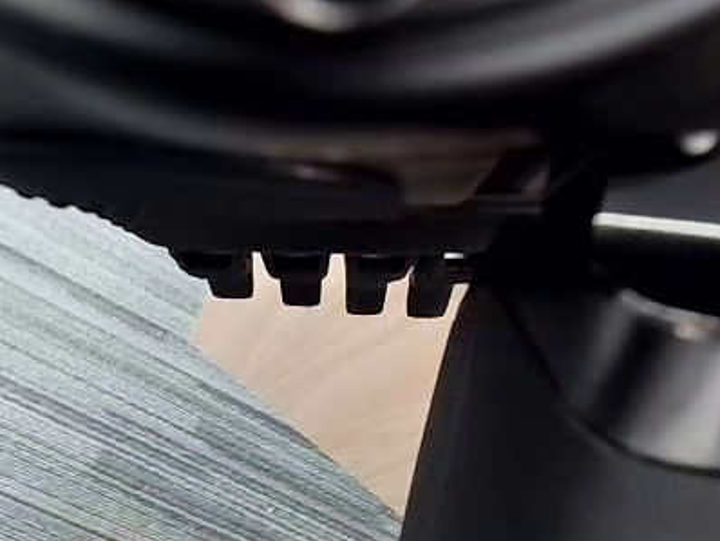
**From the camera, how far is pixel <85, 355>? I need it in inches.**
22.4

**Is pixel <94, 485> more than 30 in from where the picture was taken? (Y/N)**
N

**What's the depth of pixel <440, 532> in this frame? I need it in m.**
0.059

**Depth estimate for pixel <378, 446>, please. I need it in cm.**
49.5

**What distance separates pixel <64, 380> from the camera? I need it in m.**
0.549

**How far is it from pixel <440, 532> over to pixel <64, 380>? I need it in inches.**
23.3

